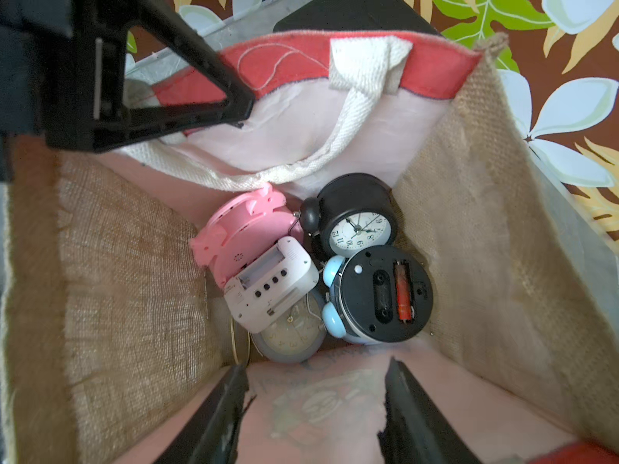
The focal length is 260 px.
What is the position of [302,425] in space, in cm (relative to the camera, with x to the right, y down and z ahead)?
(-0.5, 13.3, 19.1)

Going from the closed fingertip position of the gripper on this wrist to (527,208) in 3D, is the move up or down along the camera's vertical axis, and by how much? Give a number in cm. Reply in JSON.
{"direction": "up", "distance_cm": 6.0}

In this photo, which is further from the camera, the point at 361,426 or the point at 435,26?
the point at 435,26

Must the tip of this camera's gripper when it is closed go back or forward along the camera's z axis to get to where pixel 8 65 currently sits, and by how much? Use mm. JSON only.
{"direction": "back", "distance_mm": 26}

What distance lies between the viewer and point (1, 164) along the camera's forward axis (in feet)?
0.260

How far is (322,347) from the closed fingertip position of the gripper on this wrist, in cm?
21.9

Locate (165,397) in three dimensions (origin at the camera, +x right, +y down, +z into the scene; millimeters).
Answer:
(-106, 114, 193)

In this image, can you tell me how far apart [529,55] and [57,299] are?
556mm

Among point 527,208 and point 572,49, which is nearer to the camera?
point 527,208

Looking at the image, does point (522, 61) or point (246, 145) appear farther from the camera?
point (522, 61)

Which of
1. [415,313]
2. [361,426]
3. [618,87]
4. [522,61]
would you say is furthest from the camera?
[522,61]

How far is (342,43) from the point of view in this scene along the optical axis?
125 millimetres

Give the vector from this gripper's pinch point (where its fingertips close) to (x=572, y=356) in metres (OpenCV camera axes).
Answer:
(0.109, -0.002, 0.012)

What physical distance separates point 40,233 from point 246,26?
45.8 cm

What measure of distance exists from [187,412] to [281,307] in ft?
0.343

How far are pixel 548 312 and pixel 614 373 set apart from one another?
2.6 centimetres

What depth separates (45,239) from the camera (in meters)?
0.125

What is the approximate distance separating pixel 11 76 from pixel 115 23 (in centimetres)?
3.6

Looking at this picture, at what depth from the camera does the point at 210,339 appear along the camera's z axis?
0.869 ft

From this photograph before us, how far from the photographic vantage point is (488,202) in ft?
0.455

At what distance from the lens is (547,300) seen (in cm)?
11.3

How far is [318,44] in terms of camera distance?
12.9 centimetres

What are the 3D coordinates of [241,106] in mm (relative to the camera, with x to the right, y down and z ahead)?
(-38, -65, 145)

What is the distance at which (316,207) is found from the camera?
0.263 m

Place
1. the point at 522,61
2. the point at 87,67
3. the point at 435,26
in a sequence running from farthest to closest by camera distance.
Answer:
the point at 435,26 > the point at 522,61 > the point at 87,67

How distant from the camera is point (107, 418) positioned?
0.442 feet

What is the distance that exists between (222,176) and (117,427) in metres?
0.158
